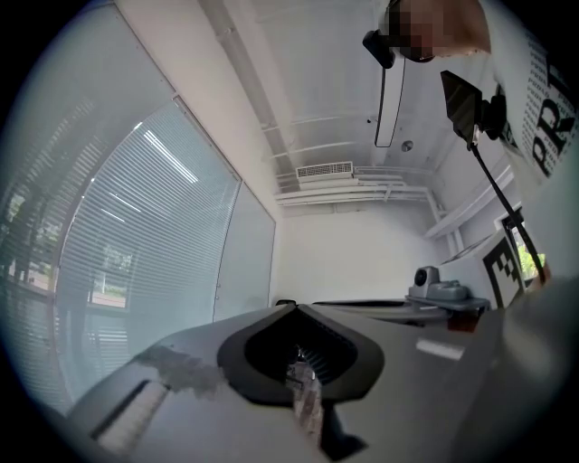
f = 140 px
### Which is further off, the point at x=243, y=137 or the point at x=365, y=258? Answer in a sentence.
I think the point at x=365, y=258.

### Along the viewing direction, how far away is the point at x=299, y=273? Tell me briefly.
About 8.3ft.

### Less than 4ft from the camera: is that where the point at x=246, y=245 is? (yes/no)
no

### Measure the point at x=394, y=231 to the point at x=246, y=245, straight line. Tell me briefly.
Best guess: 9.5ft.

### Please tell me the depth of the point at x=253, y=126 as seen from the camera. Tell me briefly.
Approximately 6.1ft.

